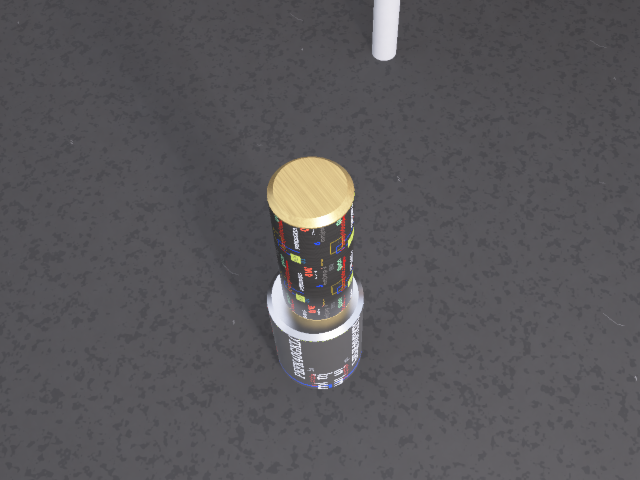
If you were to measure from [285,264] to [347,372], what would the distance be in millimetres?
169

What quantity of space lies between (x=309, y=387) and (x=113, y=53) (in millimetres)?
479

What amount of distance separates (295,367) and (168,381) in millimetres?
122

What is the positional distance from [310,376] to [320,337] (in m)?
0.075

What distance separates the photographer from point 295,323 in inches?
20.68

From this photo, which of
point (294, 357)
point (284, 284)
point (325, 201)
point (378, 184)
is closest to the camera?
point (325, 201)

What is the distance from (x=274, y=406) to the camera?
1.987ft

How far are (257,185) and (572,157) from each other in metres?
0.328

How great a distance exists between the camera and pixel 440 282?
2.177 ft

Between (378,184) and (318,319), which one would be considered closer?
(318,319)

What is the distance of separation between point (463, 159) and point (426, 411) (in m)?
0.275

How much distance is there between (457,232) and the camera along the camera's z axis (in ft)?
2.270

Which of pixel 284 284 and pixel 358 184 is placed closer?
pixel 284 284

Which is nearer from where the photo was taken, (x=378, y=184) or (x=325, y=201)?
(x=325, y=201)

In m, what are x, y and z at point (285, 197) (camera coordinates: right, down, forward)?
(-0.021, -0.025, 0.422)

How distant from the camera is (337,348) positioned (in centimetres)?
54.2

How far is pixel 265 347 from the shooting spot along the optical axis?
63.5 cm

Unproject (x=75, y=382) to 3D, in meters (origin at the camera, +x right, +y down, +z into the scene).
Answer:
(-0.215, 0.125, 0.623)

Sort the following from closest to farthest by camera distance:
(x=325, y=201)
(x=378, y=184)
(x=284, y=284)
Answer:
(x=325, y=201) < (x=284, y=284) < (x=378, y=184)

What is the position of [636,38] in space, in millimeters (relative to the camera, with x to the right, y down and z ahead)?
(368, -234, 824)

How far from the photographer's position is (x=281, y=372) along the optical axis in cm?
62.2

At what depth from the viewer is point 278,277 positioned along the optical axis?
0.546 m

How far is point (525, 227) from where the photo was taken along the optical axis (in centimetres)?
69.2
